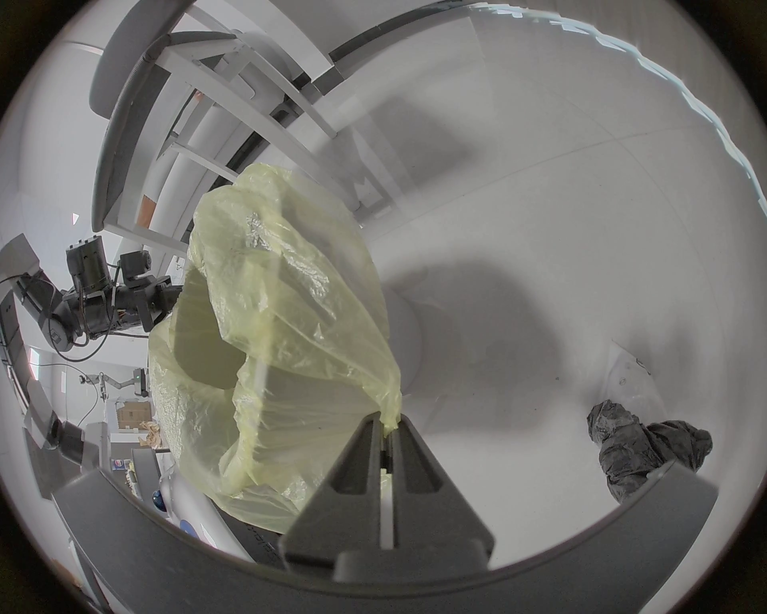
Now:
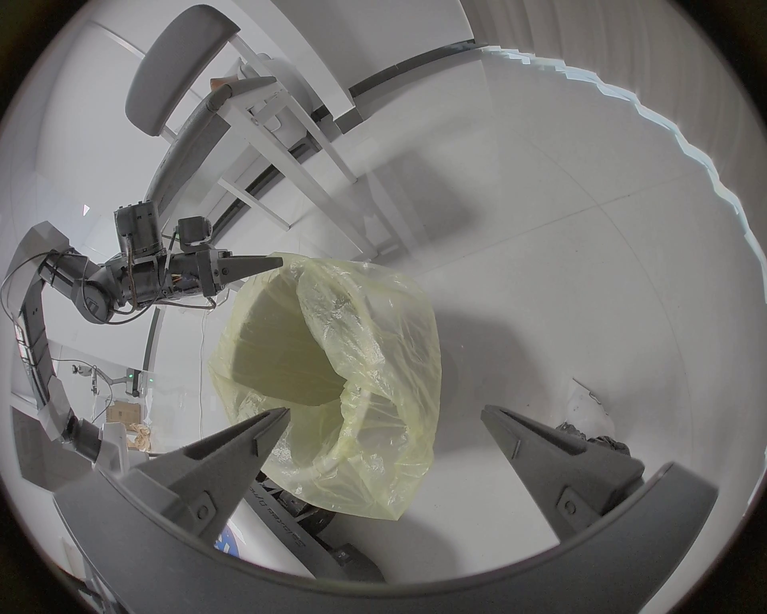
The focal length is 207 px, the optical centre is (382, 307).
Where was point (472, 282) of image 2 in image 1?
[471, 225]
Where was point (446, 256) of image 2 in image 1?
[438, 198]
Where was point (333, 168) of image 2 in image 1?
[313, 127]
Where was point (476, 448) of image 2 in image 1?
[483, 436]
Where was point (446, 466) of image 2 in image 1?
[445, 458]
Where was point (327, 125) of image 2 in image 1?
[308, 90]
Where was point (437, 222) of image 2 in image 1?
[425, 162]
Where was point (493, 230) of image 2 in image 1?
[495, 166]
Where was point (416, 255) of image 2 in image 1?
[402, 201]
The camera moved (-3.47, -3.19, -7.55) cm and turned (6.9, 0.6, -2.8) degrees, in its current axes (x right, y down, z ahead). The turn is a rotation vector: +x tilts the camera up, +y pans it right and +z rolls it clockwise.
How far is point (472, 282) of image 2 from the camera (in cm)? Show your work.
Match in image 1: (471, 225)
Lens distortion: too large to triangulate
Estimated depth ≈ 36.7 cm
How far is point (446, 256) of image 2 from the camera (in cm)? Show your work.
Match in image 1: (438, 198)
Lens distortion: too large to triangulate
Estimated depth ≈ 40.9 cm
